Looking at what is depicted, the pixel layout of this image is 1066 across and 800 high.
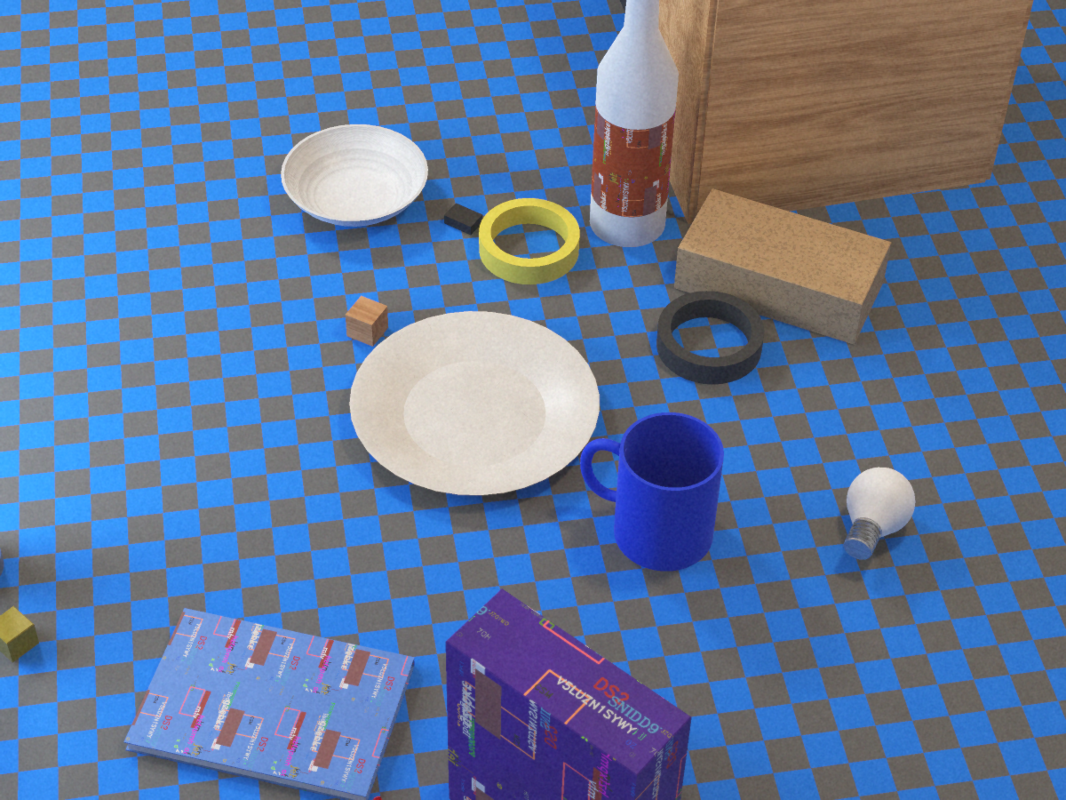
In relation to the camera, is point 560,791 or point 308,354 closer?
point 560,791

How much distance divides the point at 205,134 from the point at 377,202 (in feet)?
0.698

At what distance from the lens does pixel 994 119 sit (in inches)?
79.63

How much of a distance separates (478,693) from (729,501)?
16.73 inches

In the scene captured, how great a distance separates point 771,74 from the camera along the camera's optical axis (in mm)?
1911

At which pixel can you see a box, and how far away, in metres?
(783, 264), 1.918 metres

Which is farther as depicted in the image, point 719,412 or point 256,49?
point 256,49

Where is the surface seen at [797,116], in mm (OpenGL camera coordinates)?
(255, 273, -1958)

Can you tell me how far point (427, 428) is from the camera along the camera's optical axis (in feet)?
6.025

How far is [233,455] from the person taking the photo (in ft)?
5.958

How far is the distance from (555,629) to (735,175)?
2.303 ft

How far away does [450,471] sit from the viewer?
1796 mm

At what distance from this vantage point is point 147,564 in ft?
5.681

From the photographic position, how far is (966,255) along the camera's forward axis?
6.596 feet

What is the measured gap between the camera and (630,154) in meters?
1.922

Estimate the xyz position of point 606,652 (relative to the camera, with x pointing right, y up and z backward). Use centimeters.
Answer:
(6.0, -20.9, -167.8)

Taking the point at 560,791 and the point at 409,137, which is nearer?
the point at 560,791

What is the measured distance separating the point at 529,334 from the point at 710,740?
457mm
